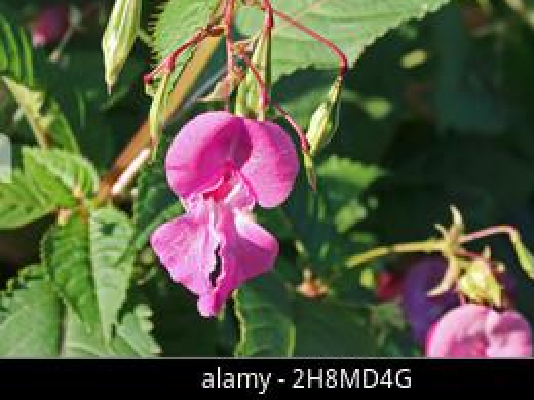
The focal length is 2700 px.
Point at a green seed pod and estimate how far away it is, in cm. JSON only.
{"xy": [122, 23], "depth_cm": 48.3}
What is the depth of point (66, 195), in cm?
58.2
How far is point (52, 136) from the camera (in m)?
0.60
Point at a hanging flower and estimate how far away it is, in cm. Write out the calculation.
Location: (222, 204)
Edges: (200, 312), (243, 120)
Size in the image = sqrt((243 - 200)**2 + (312 - 120)**2) = 197 px
Real size ~ 3.5 cm
Depth = focal length * real size / size in the image = 2700 * 3.5 / 197 = 48.0 cm
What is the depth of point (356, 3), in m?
0.58
